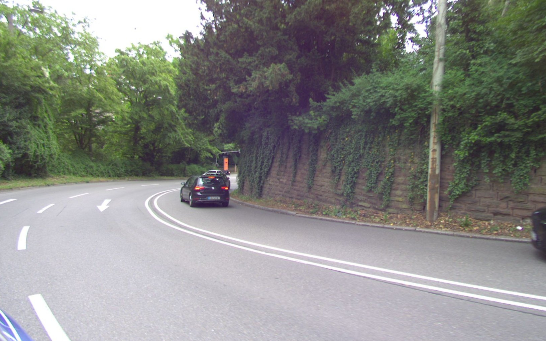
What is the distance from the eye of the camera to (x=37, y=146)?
2305cm

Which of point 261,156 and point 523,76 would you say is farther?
point 261,156

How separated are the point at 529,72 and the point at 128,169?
120 feet

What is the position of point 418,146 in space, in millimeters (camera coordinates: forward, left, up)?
(9655, -4235, 688)

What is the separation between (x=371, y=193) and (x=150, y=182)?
2927cm

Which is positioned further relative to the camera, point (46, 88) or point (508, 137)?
point (46, 88)

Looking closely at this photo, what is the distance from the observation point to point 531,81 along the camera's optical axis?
23.9ft

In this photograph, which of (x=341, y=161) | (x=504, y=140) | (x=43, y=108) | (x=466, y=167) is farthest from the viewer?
(x=43, y=108)

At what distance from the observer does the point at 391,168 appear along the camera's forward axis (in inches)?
401

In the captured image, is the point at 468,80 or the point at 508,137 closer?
the point at 508,137

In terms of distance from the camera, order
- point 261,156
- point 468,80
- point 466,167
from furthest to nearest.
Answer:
point 261,156 > point 468,80 > point 466,167

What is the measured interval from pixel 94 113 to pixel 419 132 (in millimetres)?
30005

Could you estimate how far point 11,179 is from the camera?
71.1 feet

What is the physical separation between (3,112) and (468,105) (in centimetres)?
2475

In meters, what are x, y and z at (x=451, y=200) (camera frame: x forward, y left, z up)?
(8.99, -4.83, -0.78)

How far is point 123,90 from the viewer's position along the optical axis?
39.4 m

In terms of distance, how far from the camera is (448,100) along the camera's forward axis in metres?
8.47

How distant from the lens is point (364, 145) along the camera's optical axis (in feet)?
35.6

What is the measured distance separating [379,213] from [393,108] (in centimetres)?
330

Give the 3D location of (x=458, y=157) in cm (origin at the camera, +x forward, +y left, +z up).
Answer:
(873, -489, 33)

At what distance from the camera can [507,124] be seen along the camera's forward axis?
7.71m

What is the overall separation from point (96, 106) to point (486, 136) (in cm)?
2953

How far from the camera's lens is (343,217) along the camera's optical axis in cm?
1096
